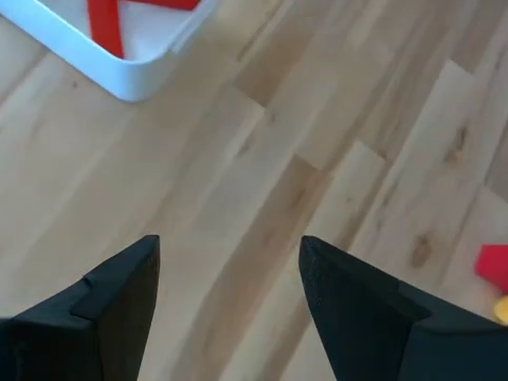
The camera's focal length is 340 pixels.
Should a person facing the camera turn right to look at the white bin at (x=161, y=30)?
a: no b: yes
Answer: b
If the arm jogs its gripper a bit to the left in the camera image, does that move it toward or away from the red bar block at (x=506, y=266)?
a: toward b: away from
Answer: b
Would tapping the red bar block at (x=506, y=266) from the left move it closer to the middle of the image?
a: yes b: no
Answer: b
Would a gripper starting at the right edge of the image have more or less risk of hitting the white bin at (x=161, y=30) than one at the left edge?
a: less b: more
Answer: a
